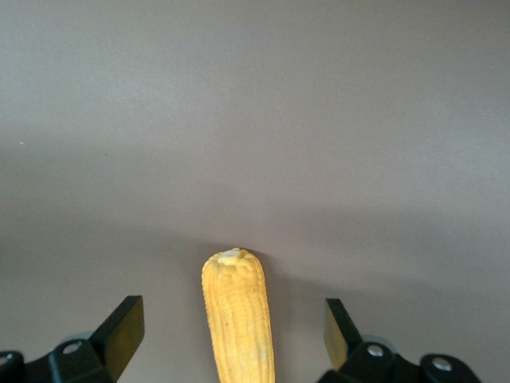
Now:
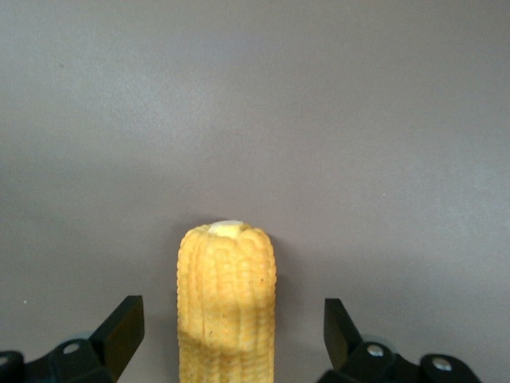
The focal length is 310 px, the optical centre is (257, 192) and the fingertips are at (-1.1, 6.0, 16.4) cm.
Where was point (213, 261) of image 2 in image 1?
[222, 282]
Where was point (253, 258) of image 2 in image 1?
[247, 277]
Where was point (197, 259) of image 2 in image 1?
[213, 281]
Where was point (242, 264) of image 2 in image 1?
[241, 282]
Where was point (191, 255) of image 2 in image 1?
[209, 278]
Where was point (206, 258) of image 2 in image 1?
[218, 281]
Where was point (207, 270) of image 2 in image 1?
[220, 289]
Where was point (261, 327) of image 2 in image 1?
[260, 333]
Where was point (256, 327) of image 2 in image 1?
[256, 333]
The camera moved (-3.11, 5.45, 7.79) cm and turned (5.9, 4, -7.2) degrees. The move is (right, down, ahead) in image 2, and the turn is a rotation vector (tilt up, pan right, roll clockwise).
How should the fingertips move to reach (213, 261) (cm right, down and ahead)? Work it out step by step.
In image 1: (222, 282)
Lens distortion: small
With the camera's turn undone = (222, 282) rotated by (-5.9, -4, 7.2) degrees = (185, 312)
Parallax in y = 312 - 261 = 51 px
Pixels from centre = 312 - 192 = 120 px
Depth = (focal length * move down - pixels from centre * move ahead) / parallax = (310 * 5.45 - 120 * 7.79) / 51 = (1689.5 - 934.8) / 51 = 754.7 / 51 = 14.8 cm
Right of the camera = (x - centre x) * depth / focal length = (213 - 257) * 14.8 / 310 = -2.1 cm
Down from the camera = (y - centre y) * depth / focal length = (261 - 192) * 14.8 / 310 = 3.3 cm
From the fingertips = (right, down, depth) - fingertips = (-2.1, 3.3, 14.8) - (-1.1, 6.0, 16.4) = (-1.0, -2.7, -1.6) cm
Between the fingers? no
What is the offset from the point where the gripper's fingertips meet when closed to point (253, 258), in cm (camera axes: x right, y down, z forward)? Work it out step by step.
In image 1: (247, 277)
Lens distortion: small
With the camera's turn undone = (247, 277) rotated by (-5.9, -4, 7.2) degrees = (211, 310)
Parallax in y = 310 - 258 = 52 px
Pixels from centre = 310 - 192 = 118 px
Depth = (focal length * move down - pixels from centre * move ahead) / parallax = (310 * 5.45 - 118 * 7.79) / 52 = (1689.5 - 919.22) / 52 = 770.28 / 52 = 14.8 cm
Right of the camera = (x - centre x) * depth / focal length = (253 - 257) * 14.8 / 310 = -0.2 cm
Down from the camera = (y - centre y) * depth / focal length = (258 - 192) * 14.8 / 310 = 3.2 cm
From the fingertips = (right, down, depth) - fingertips = (-0.2, 3.2, 14.8) - (-1.1, 6.0, 16.4) = (0.9, -2.8, -1.6) cm
Between the fingers? no
